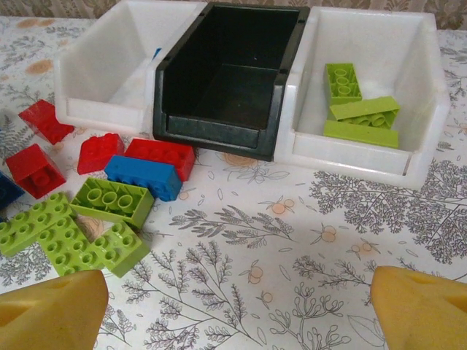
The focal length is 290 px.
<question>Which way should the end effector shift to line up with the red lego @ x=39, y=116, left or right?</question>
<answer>left</answer>
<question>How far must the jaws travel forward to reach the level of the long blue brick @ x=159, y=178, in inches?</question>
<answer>6.0 in</answer>
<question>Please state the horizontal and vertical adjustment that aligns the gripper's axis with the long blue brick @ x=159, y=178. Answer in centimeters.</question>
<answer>6.6 cm left; 3.5 cm down</answer>
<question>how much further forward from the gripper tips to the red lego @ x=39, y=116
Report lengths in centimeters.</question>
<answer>24.3 cm</answer>
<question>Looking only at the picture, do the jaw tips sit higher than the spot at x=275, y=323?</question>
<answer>yes</answer>
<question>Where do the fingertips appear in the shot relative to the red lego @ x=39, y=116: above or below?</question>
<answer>below</answer>
